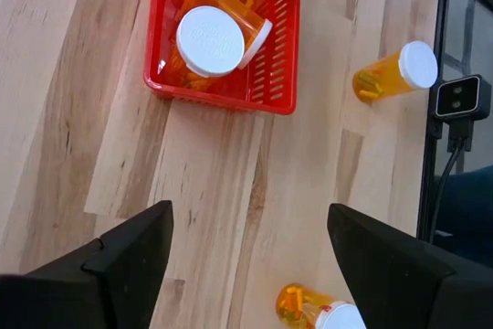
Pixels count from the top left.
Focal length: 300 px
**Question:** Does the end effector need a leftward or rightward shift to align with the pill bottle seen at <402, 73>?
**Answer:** right

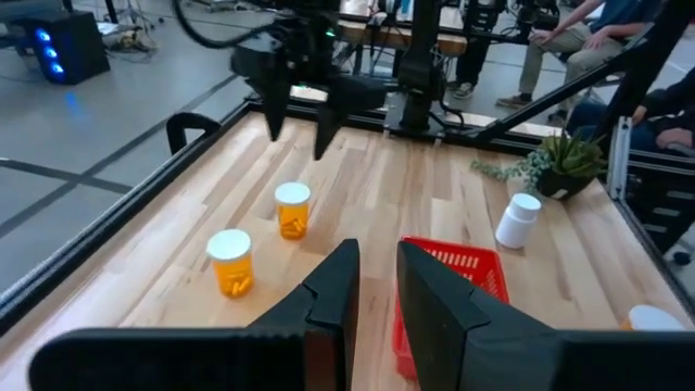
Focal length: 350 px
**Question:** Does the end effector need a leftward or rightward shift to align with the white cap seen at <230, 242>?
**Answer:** left

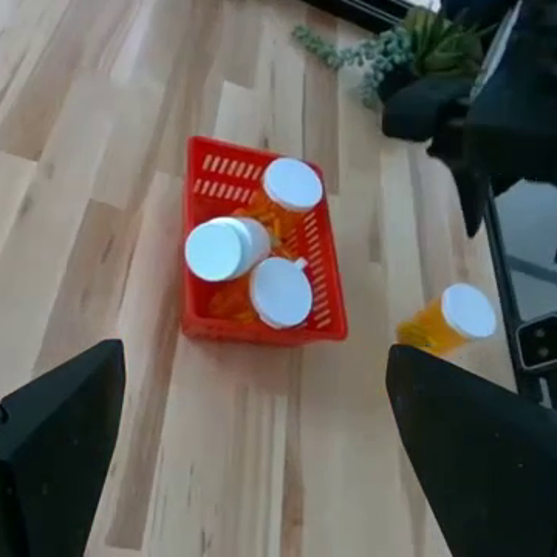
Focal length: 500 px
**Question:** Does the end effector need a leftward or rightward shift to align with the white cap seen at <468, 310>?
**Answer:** right

